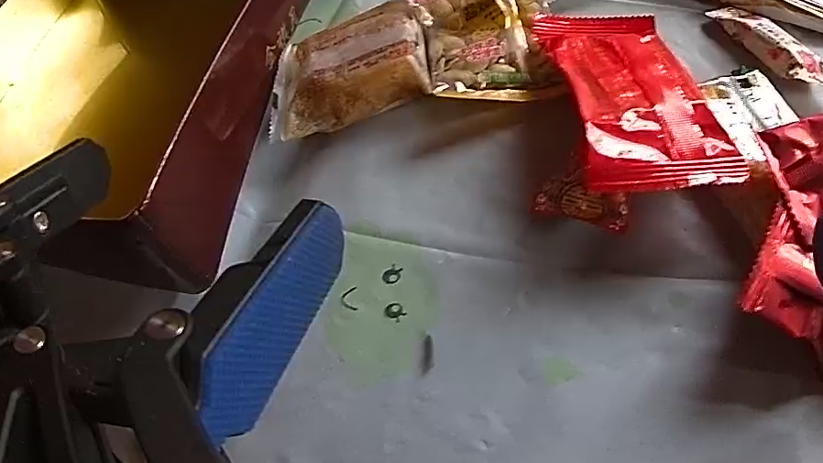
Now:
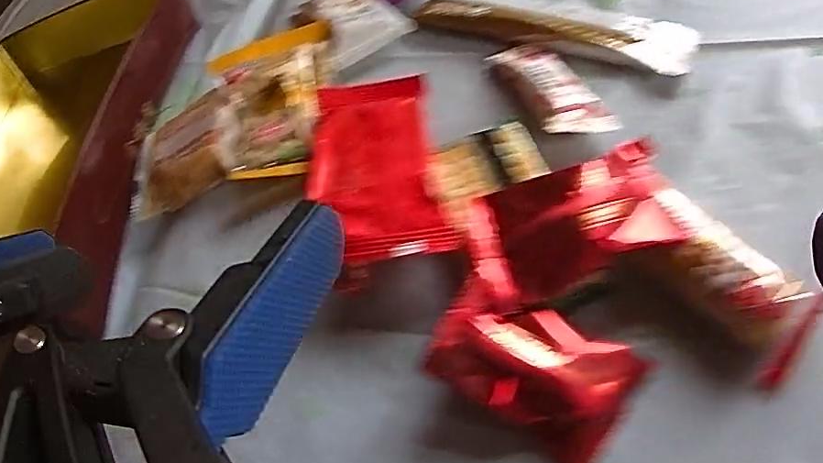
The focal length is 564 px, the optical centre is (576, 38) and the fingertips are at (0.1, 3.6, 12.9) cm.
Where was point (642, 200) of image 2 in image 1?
out of view
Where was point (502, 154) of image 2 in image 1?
[754, 98]
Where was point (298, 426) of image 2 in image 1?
[539, 387]
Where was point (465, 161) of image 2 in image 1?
[727, 100]
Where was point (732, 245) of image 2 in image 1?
out of view
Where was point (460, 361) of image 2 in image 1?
[774, 293]
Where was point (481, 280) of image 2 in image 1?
[786, 209]
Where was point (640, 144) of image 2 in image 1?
out of view
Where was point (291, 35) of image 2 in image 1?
out of view
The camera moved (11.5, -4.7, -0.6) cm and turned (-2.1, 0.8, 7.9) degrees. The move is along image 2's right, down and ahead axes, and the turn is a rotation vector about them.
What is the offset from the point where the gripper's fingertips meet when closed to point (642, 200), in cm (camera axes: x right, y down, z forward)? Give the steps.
Match in image 1: out of view, so can't triangulate
Estimated depth ≈ 21.7 cm
Right of the camera ≈ 2.6 cm
Down from the camera ≈ 6.4 cm
From the fingertips = (right, down, depth) - fingertips = (2.6, 6.4, 21.7) - (0.1, 3.6, 12.9) = (2.5, 2.8, 8.8) cm
Would closing now pinch that exact spot? no
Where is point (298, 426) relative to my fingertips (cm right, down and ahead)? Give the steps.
Match in image 1: (539, 387)
Lens distortion: too large to triangulate
Estimated depth ≈ 17.1 cm
Right of the camera ≈ -11.5 cm
Down from the camera ≈ 16.1 cm
From the fingertips = (right, down, depth) - fingertips = (-11.5, 16.1, 17.1) - (0.1, 3.6, 12.9) = (-11.6, 12.5, 4.2) cm
Would closing now pinch that exact spot? no
